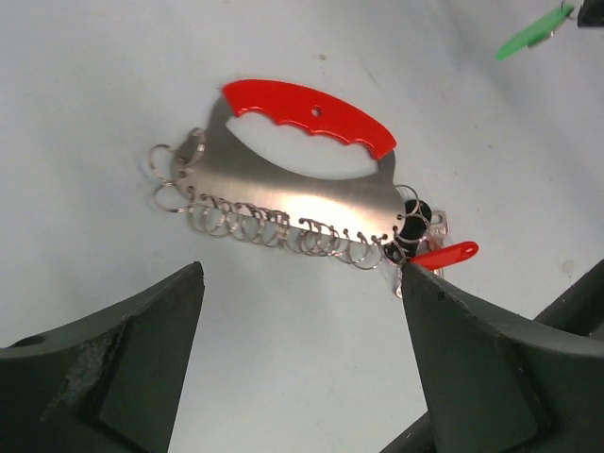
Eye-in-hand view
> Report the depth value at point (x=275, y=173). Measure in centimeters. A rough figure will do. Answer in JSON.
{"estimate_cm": 23}
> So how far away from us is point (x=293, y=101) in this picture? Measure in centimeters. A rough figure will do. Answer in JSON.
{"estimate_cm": 23}
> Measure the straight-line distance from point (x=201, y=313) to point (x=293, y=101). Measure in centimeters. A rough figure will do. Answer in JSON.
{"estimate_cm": 14}
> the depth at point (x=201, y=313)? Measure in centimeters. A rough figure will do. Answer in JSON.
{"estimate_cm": 22}
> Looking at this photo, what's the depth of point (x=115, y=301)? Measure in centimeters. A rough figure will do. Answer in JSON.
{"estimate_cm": 20}
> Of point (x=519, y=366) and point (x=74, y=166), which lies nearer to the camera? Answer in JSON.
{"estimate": "point (x=519, y=366)"}
